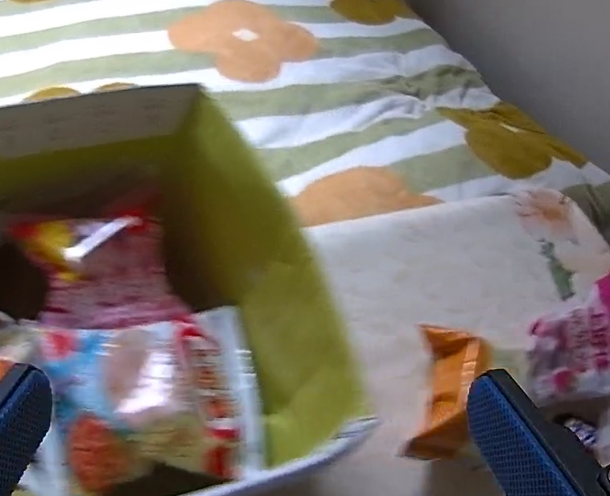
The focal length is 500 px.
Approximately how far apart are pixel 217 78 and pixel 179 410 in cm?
74.6

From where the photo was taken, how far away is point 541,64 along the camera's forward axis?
1.014 m

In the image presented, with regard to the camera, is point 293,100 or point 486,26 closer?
point 293,100

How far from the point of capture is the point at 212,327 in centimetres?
31.7

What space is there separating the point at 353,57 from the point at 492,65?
0.429 m

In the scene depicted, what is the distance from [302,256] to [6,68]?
32.71 inches

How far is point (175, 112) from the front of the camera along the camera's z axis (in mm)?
339

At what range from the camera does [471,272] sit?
0.452m

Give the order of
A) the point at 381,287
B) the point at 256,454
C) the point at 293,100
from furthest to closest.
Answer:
the point at 293,100, the point at 381,287, the point at 256,454

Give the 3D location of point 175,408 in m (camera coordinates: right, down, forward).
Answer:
(-0.067, 0.085, 0.246)

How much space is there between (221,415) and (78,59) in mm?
811

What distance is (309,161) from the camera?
778mm

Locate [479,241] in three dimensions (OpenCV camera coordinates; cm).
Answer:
(17.7, -0.6, 48.2)

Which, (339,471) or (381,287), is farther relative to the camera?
(381,287)

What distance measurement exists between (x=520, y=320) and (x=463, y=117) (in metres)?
0.550

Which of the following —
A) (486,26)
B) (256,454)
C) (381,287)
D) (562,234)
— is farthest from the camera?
(486,26)

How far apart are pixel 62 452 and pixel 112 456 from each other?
31 mm

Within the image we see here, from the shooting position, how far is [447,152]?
788mm

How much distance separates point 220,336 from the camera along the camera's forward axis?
0.315 meters

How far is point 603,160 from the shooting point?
2.995ft

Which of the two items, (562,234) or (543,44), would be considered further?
(543,44)

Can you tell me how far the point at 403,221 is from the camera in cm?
48.2

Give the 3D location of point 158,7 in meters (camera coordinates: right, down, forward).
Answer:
(-0.312, -0.526, 0.962)
